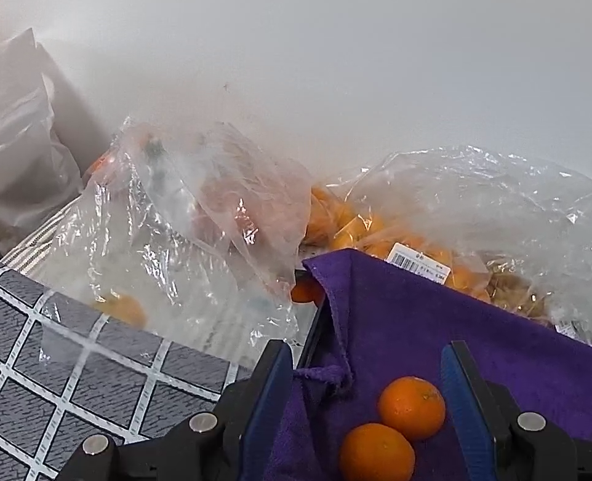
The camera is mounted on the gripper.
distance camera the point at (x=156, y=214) 25.2 centimeters
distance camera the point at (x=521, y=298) 32.3 centimeters
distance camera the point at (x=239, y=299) 23.8 centimeters
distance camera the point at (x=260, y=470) 7.4 centimeters
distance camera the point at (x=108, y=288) 22.2 centimeters
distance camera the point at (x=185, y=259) 24.7 centimeters
